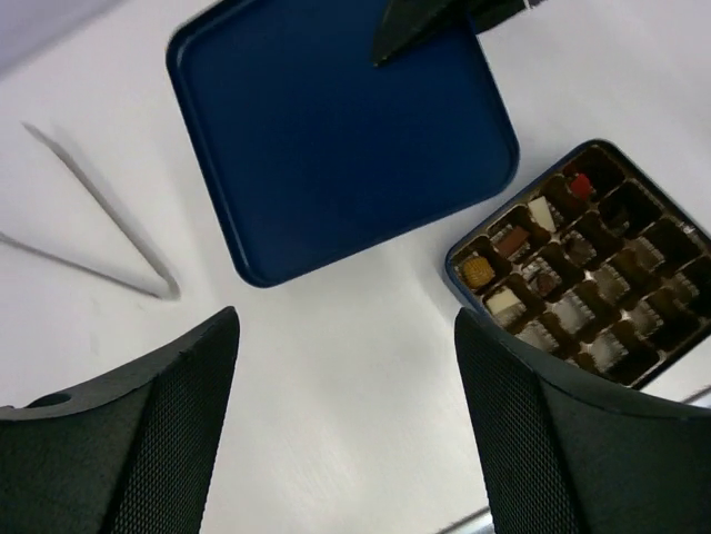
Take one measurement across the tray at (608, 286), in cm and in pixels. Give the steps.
Physical span ~ 18.0 cm
Edges: (514, 197), (678, 357)
Span in pixels = sqrt((678 - 514)**2 + (357 - 197)**2) = 229 px
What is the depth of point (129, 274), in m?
0.48
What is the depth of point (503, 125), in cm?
22.2
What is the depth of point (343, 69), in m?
0.26
